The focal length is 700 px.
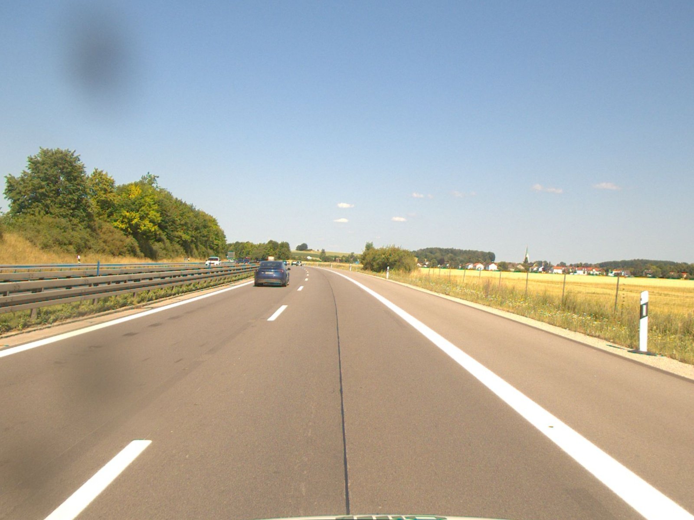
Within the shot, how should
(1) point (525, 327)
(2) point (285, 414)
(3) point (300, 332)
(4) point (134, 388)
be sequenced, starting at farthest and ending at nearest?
(1) point (525, 327) → (3) point (300, 332) → (4) point (134, 388) → (2) point (285, 414)

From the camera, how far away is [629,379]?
9.20 m

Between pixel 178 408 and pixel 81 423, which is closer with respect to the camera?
pixel 81 423

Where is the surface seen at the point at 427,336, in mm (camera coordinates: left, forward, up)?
(-1612, 14030, -1467)

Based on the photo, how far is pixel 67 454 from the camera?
5.53 meters

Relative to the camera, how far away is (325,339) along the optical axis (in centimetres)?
1343

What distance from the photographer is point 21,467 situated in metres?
5.14

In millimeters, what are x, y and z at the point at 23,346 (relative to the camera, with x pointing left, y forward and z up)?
(5572, 12121, -1414)

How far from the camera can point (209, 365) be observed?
1010 cm

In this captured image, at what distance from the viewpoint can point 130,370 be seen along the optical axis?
953 cm

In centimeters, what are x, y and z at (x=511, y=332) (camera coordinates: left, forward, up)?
(-357, 1519, -150)

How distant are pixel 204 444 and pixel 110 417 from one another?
1.55 metres

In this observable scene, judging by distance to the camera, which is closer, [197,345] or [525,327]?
[197,345]

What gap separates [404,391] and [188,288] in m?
24.8

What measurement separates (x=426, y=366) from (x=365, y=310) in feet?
36.8

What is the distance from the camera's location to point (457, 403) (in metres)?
7.46

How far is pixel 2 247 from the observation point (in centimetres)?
5663

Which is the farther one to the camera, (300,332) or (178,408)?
(300,332)

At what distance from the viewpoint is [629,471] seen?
5100 mm

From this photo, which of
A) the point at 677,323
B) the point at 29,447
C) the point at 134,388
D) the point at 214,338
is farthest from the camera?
the point at 677,323

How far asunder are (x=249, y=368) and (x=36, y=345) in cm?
461

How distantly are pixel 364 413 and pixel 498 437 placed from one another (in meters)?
1.43

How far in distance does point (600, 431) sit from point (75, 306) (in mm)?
15493
